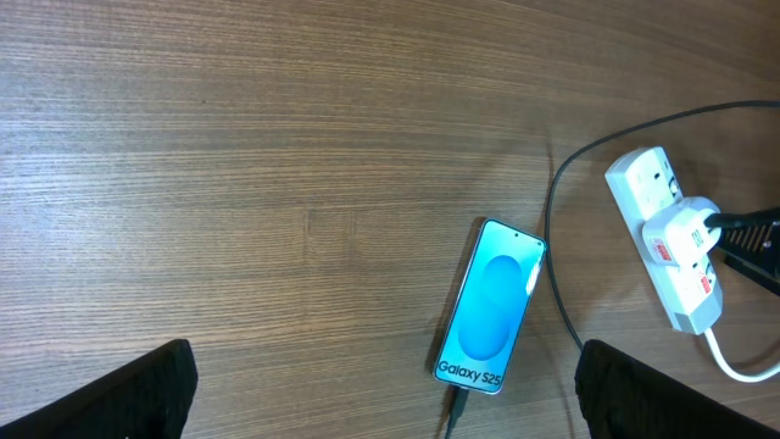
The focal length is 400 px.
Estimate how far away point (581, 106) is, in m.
0.384
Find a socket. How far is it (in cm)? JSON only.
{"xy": [646, 189], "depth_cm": 37.8}
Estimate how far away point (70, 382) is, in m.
0.259
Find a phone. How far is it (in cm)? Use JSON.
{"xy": [505, 264], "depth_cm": 35.1}
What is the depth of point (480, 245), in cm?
34.3
